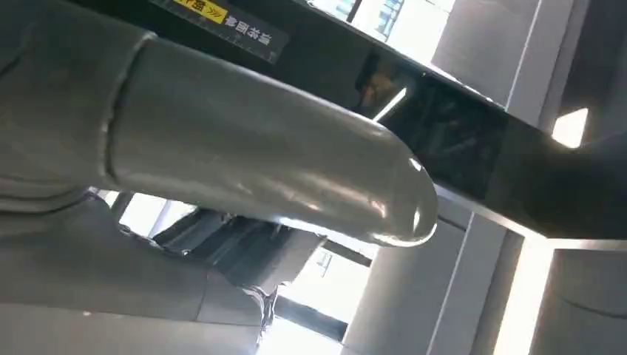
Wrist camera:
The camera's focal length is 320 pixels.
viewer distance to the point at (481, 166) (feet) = 1.5
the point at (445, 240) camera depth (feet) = 9.0
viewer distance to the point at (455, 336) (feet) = 8.2
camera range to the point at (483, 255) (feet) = 8.7
